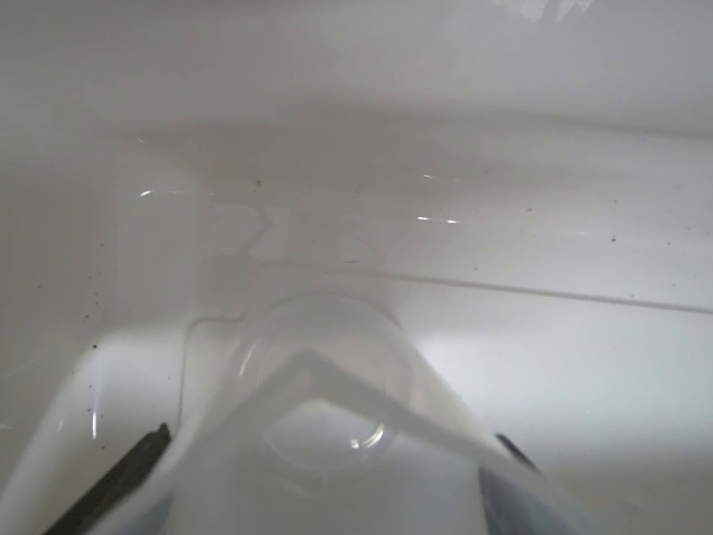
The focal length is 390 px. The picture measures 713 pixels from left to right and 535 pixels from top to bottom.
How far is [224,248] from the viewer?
0.13 metres

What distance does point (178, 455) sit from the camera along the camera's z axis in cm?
13.7

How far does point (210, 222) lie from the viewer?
0.421 feet

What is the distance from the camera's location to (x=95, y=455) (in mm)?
133

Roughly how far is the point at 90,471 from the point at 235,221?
97 mm

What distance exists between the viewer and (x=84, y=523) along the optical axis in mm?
64

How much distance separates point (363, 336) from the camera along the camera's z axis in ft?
0.45

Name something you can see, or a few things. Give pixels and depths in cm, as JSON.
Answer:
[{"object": "white bin", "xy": [574, 189], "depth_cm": 13.8}]

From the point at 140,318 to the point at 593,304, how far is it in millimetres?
157

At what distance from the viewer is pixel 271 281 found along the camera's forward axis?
0.13 metres

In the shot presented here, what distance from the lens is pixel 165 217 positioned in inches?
5.00

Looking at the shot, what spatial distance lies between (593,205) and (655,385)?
0.06m

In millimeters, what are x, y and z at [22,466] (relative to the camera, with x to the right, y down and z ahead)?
(-117, 65, 132)

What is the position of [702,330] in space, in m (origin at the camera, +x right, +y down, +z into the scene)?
(0.121, 0.020, 0.149)

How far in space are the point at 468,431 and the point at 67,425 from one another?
141 millimetres
